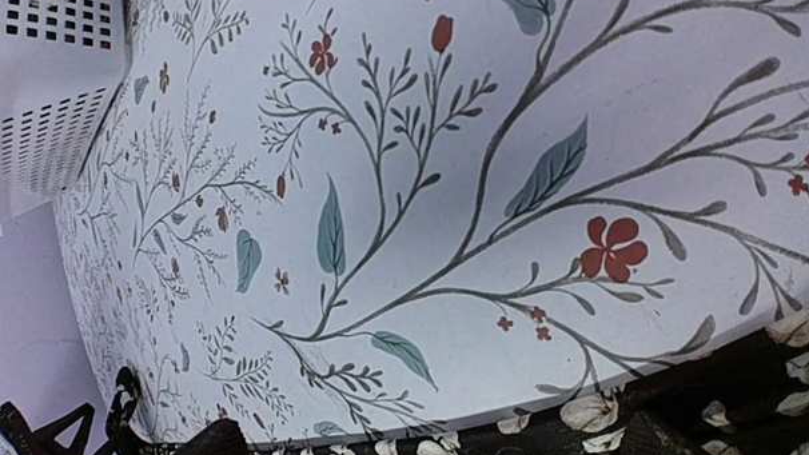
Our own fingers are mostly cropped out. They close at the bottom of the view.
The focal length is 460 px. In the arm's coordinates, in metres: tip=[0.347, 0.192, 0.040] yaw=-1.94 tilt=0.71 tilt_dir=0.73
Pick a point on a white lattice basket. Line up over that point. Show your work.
White lattice basket: at (63, 52)
Spot straight below the gripper: (501, 388)
Offset right in the picture ≈ -0.252 m
Offset up in the picture ≈ 0.137 m
Picture right, in the arm's axes = (cos(yaw), sin(yaw)) = (cos(-1.94), sin(-1.94)) = (-0.361, -0.933)
Picture up, in the arm's axes = (-sin(yaw), cos(yaw)) = (0.933, -0.361)
Move = offset right × picture right + offset up × picture up = -0.252 × (-0.361, -0.933) + 0.137 × (0.933, -0.361) = (0.219, 0.186) m
New position = tip + move = (0.347, 0.192) + (0.219, 0.186) = (0.566, 0.378) m
Distance to move = √(0.219² + 0.186²) = 0.287 m
Lined up to begin with (within 0.02 m)? 0.287 ≥ 0.02, so no
